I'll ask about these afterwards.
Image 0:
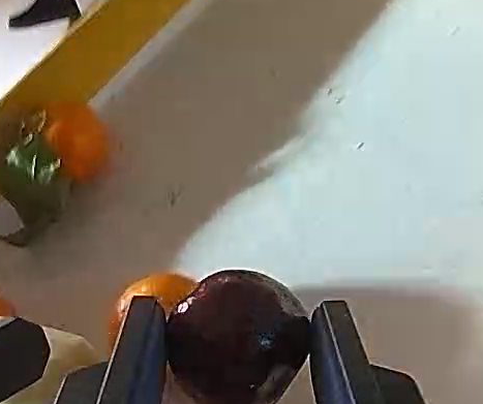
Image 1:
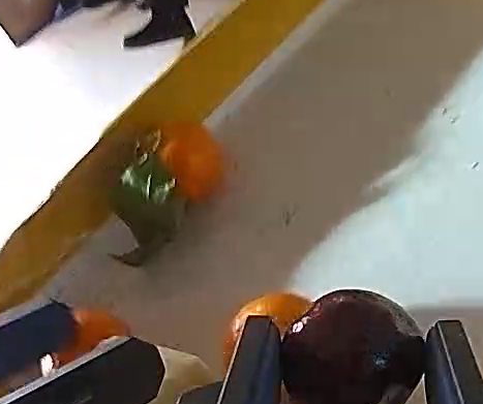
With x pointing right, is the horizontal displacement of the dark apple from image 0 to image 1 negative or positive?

Positive.

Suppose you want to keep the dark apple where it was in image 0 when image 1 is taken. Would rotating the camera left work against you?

Yes.

